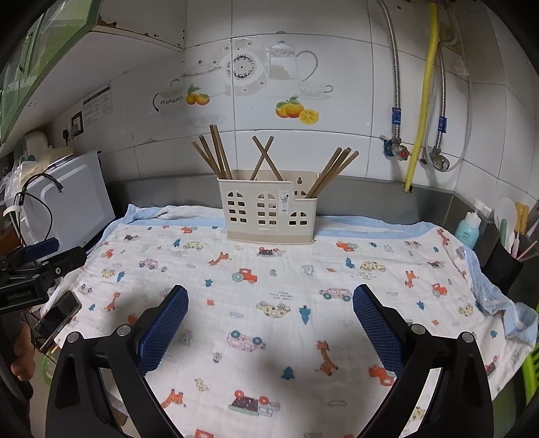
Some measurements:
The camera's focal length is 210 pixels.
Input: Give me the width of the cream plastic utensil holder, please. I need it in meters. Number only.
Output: 0.187
